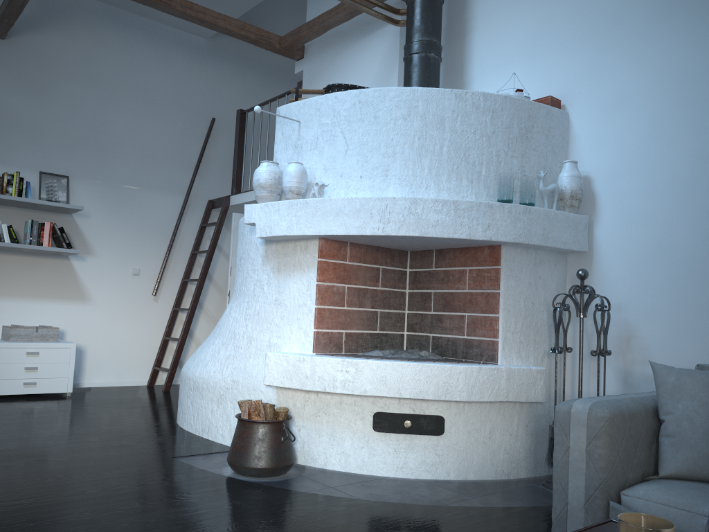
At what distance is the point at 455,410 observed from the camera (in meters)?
3.55

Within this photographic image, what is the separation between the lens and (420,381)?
344 centimetres

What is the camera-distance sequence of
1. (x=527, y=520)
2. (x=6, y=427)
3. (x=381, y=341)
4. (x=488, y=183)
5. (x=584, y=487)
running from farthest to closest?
(x=6, y=427) → (x=381, y=341) → (x=488, y=183) → (x=527, y=520) → (x=584, y=487)

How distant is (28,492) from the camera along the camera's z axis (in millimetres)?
2889

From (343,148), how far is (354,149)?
8 centimetres

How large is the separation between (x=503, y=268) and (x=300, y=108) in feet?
5.49

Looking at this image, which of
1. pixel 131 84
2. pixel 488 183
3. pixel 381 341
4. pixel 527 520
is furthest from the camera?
pixel 131 84

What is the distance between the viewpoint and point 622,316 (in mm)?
3640

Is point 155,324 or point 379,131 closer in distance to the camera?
point 379,131

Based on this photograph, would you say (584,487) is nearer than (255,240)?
Yes

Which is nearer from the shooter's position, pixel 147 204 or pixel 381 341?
pixel 381 341

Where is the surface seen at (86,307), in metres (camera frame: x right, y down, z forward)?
(-2.89, 0.44, 6.62)

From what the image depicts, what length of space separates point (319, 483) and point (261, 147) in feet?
18.4

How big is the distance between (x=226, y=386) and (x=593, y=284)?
2483 mm

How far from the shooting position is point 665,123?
3553 millimetres

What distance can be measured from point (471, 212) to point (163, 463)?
2.29 metres

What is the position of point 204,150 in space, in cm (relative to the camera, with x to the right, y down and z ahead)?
(-183, -140, 748)

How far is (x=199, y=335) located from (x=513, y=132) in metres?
4.93

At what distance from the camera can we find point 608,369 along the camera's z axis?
12.1 feet

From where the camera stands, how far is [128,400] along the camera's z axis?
5.85 m

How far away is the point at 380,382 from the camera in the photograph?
136 inches

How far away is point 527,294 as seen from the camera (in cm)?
373

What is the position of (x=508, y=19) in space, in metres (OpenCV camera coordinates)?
(1.13, -1.81, 4.50)
